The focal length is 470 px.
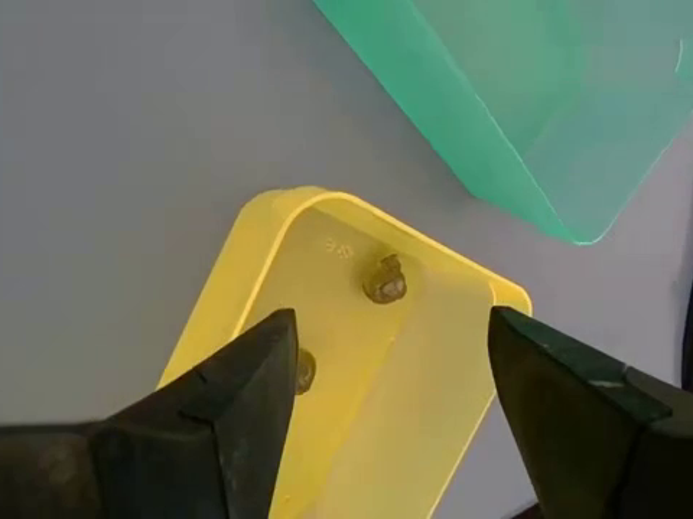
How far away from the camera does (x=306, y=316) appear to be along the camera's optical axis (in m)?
0.23

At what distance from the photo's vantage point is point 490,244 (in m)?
0.27

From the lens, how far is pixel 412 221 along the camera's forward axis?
9.56 inches

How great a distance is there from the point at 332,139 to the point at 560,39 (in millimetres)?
147

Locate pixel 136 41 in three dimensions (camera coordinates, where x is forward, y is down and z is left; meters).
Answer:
(0.166, -0.078, 0.075)

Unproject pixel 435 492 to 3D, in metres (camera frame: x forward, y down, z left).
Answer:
(0.209, 0.104, -0.040)

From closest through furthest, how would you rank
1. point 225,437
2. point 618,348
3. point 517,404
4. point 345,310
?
point 225,437, point 517,404, point 345,310, point 618,348

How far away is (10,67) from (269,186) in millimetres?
97

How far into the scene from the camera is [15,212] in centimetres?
16.4

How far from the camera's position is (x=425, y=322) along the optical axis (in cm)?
24.8

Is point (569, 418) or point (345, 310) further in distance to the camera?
point (345, 310)

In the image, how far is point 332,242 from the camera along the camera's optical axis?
0.22m

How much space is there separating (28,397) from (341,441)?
0.495 feet

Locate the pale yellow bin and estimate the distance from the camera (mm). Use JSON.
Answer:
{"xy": [321, 376], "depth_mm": 241}

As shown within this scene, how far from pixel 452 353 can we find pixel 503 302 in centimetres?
3.7

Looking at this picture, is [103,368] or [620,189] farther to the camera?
[620,189]

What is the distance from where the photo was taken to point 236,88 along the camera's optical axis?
0.19 meters

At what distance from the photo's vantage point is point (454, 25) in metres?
0.22
